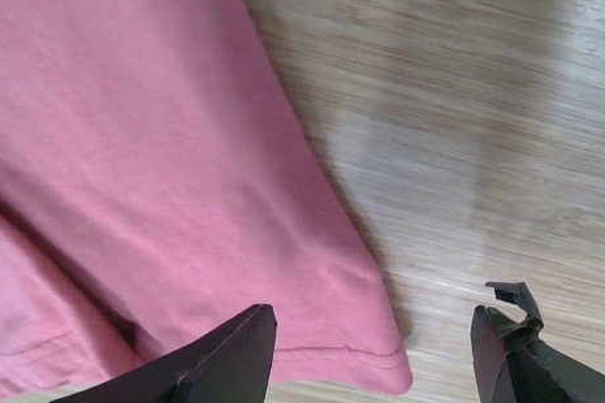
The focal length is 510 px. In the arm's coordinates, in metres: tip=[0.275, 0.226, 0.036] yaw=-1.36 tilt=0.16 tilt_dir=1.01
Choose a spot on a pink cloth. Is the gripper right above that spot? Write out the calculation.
Pink cloth: at (147, 196)
Spot straight below the gripper: (378, 264)
Error right in the picture ≈ -0.072 m
Error up in the picture ≈ 0.021 m
Picture right, in the arm's axes = (cos(yaw), sin(yaw)) = (cos(-1.36), sin(-1.36)) = (0.209, -0.978)
Picture up, in the arm's axes = (-sin(yaw), cos(yaw)) = (0.978, 0.209)
Move = error right × picture right + error up × picture up = -0.072 × (0.209, -0.978) + 0.021 × (0.978, 0.209) = (0.005, 0.075) m
Goal = tip + move = (0.275, 0.226) + (0.005, 0.075) = (0.280, 0.301) m
Distance to move = √(0.005² + 0.075²) = 0.075 m
Lined up (within 0.02 m)? 0.075 ≥ 0.02, so no
